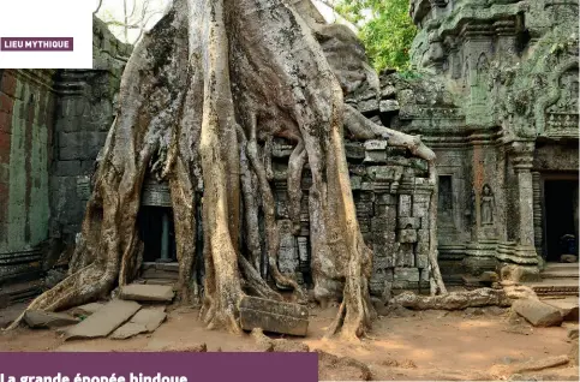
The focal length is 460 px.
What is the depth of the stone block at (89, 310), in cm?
493.4
